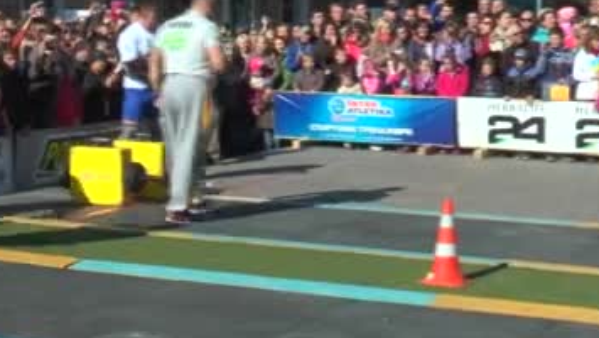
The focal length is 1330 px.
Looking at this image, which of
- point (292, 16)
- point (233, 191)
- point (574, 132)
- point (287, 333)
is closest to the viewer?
point (287, 333)

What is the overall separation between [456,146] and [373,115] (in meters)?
1.22

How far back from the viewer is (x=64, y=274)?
8.97 m

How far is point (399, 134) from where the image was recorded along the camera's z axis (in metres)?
17.6

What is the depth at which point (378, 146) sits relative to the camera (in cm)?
1779

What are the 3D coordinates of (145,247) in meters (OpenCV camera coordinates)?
(-1.15, 0.59, 9.99)

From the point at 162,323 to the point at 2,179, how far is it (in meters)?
5.98

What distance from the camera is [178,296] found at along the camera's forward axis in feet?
27.2

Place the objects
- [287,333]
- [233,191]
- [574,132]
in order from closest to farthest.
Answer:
[287,333] < [233,191] < [574,132]

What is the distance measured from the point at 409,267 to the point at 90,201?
4041 mm

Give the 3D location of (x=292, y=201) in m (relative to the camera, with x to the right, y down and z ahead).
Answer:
(-0.06, 0.31, 12.72)

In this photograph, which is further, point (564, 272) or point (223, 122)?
point (223, 122)

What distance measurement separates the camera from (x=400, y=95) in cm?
1764

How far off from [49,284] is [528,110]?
9359mm

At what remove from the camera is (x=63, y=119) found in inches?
584

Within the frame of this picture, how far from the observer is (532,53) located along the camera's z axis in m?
17.3

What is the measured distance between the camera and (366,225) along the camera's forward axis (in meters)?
11.3

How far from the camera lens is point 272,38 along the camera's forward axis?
19373mm

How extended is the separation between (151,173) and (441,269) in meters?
4.55

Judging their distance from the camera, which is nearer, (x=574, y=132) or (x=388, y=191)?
(x=388, y=191)

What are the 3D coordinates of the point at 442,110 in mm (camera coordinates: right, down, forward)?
(1856, -754, 17248)

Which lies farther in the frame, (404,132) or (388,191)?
(404,132)

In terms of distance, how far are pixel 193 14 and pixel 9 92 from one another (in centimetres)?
333
